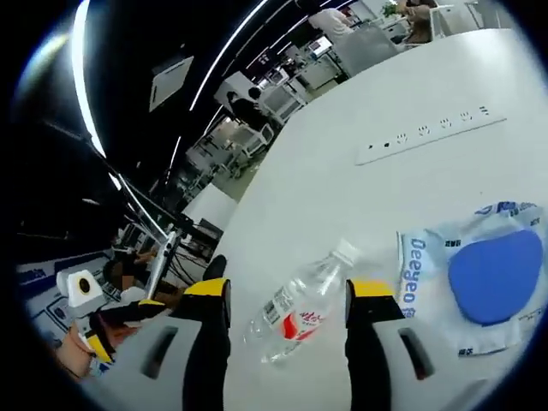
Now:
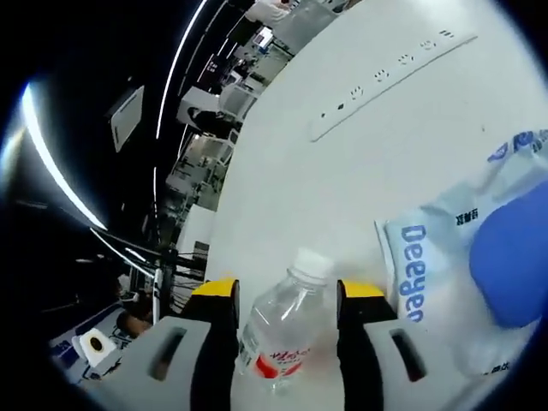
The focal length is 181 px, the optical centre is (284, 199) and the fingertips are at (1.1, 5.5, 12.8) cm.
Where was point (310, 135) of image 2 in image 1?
[355, 160]
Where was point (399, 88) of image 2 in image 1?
[434, 146]
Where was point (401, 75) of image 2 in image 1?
[438, 136]
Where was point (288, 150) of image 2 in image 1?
[331, 165]
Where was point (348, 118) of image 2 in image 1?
[390, 156]
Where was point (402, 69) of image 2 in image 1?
[440, 131]
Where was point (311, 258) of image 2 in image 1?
[347, 247]
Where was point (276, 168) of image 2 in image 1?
[316, 177]
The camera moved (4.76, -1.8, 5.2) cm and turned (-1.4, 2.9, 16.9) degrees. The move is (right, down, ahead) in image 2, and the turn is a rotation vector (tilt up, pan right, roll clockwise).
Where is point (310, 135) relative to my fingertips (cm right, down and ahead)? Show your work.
Match in image 1: (355, 160)
Lens distortion: too large to triangulate
Estimated depth ≈ 25.3 cm
Right of the camera ≈ 3.9 cm
Down from the camera ≈ -9.3 cm
From the fingertips = (right, down, depth) - fingertips = (3.9, -9.3, 25.3) - (1.1, 5.5, 12.8) = (2.8, -14.8, 12.5) cm
Would the fingertips close on that exact spot? no
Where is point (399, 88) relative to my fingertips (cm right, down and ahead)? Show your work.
Match in image 1: (434, 146)
Lens distortion: too large to triangulate
Estimated depth ≈ 13.5 cm
Right of the camera ≈ 12.2 cm
Down from the camera ≈ -11.7 cm
From the fingertips = (right, down, depth) - fingertips = (12.2, -11.7, 13.5) - (1.1, 5.5, 12.8) = (11.1, -17.2, 0.7) cm
Would the fingertips close on that exact spot? no
